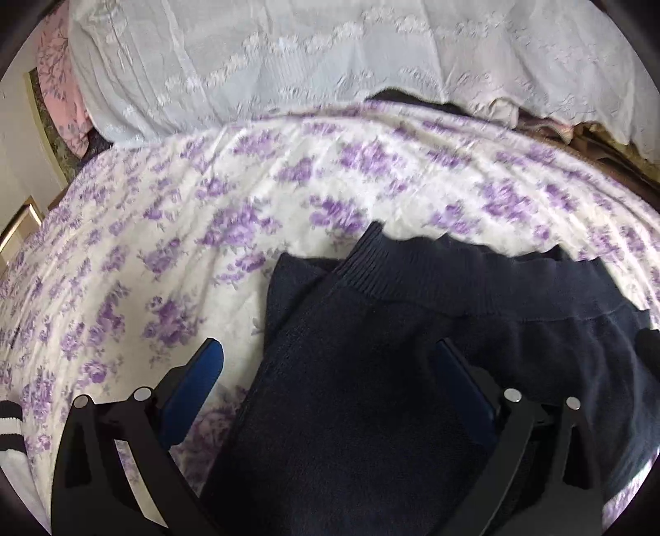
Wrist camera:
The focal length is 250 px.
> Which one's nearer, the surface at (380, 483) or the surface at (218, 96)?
The surface at (380, 483)
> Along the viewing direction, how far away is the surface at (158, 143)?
0.441 m
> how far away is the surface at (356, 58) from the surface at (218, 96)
0.293 m
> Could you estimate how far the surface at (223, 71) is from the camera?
0.363 m
